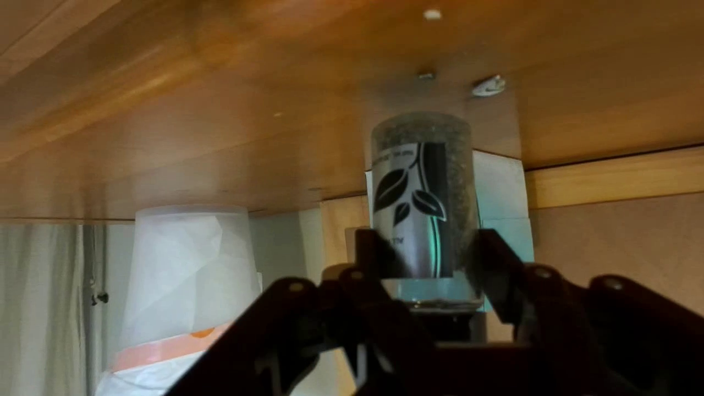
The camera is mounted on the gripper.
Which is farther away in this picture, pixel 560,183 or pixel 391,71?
Pixel 560,183

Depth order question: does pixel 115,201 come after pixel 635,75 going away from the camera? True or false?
True

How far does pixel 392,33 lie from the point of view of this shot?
12.9 centimetres

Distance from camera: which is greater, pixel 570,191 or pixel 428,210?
Pixel 570,191

